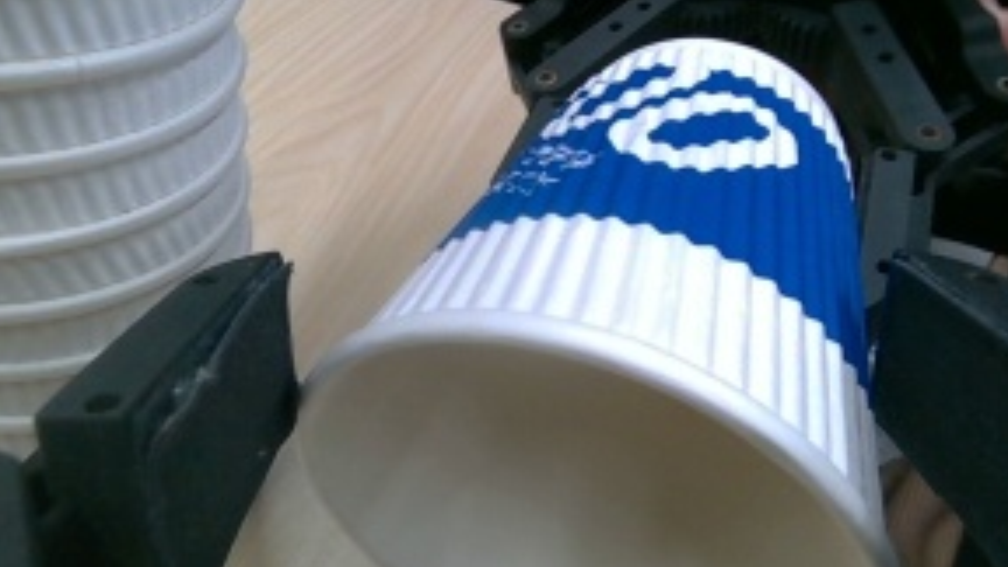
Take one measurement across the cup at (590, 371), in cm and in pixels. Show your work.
True span ≈ 6.2 cm
Edge pixels: (305, 405), (864, 340)
Span in pixels = sqrt((864 - 305)^2 + (405 - 340)^2) = 563 px
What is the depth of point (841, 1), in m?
0.179
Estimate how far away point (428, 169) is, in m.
0.354
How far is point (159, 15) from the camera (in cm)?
11.6
